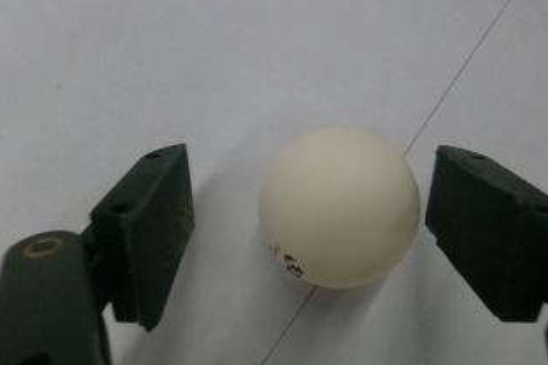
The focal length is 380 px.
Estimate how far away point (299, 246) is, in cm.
8.0
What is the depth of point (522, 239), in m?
0.064
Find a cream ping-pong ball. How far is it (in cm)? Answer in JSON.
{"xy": [339, 208], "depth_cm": 7.7}
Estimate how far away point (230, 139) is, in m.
0.118
